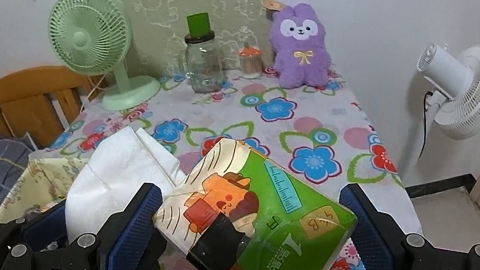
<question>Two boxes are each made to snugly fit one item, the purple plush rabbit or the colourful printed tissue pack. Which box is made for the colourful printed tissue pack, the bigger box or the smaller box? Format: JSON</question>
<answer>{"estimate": "the smaller box"}</answer>
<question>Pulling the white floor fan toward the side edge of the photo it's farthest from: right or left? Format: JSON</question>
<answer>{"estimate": "left"}</answer>
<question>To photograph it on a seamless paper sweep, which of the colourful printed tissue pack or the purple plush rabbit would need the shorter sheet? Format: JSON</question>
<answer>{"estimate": "the colourful printed tissue pack"}</answer>
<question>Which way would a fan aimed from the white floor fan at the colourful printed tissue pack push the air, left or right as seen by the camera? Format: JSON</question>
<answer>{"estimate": "left"}</answer>
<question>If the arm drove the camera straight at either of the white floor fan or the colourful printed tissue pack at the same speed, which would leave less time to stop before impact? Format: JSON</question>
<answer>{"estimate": "the colourful printed tissue pack"}</answer>
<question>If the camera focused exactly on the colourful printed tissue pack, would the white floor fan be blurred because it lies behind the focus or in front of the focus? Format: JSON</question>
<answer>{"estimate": "behind the focus"}</answer>
